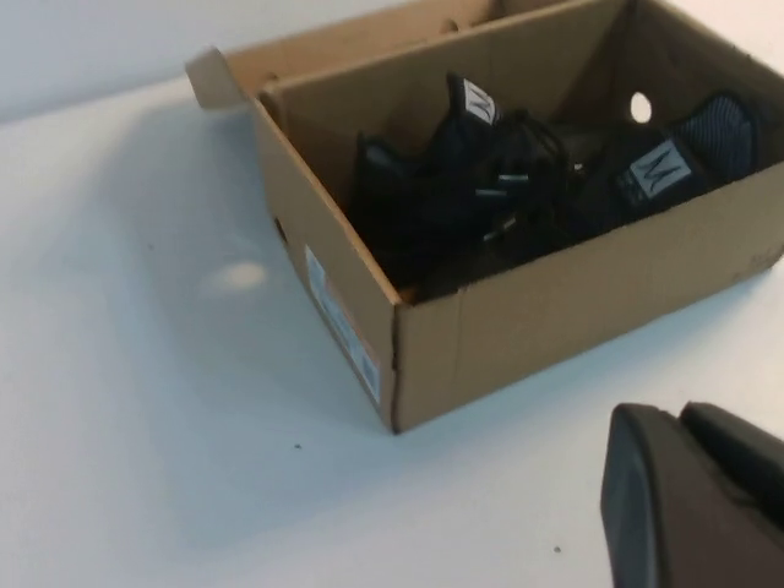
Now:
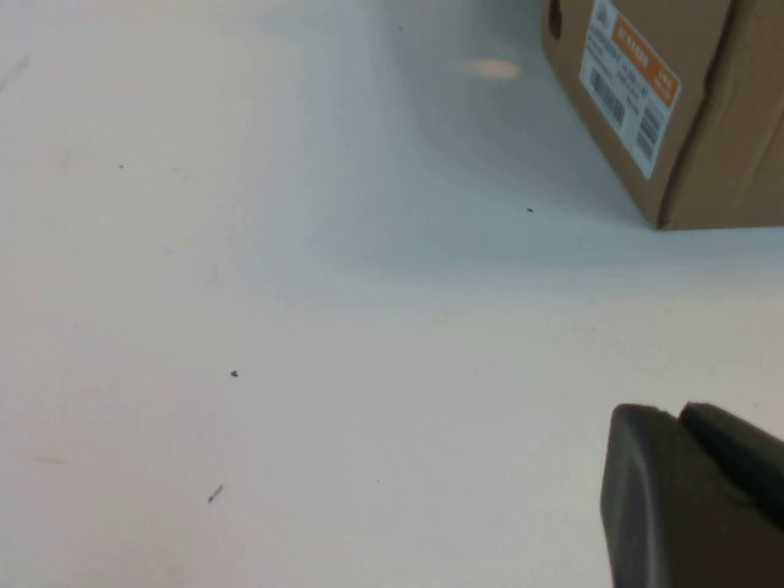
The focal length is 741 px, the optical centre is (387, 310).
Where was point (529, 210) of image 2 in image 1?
[299, 445]
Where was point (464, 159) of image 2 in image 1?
[238, 403]
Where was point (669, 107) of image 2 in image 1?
[376, 368]
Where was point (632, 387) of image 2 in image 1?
out of view
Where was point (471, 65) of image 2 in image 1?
[223, 276]
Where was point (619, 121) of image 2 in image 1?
[348, 348]
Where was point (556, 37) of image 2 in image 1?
[286, 245]
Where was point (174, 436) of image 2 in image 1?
out of view
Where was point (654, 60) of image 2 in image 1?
[357, 327]
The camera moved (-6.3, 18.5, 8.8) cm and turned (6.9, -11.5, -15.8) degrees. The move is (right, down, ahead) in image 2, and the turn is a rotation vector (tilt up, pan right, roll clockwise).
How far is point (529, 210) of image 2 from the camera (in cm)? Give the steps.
In image 1: (299, 445)
Lens distortion: small
Corrected for the turn = (299, 445) rotated by (-6.9, 11.5, 15.8) degrees = (400, 528)
Parallax in y = 528 - 210 = 318 px
Pixels from centre = 528 - 310 = 218 px
Depth = (focal length * move down - pixels from centre * move ahead) / parallax = (741 * 18.5 - 218 * 8.8) / 318 = (13708.5 - 1918.4) / 318 = 11790.1 / 318 = 37.1 cm
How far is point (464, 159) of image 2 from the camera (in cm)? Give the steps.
In image 1: (238, 403)
Lens distortion: small
Corrected for the turn = (238, 403) rotated by (-6.9, 11.5, 15.8) degrees = (354, 467)
Parallax in y = 467 - 159 = 308 px
Pixels from centre = 467 - 310 = 157 px
Depth = (focal length * move down - pixels from centre * move ahead) / parallax = (741 * 18.5 - 157 * 8.8) / 308 = (13708.5 - 1381.6) / 308 = 12326.9 / 308 = 40.0 cm
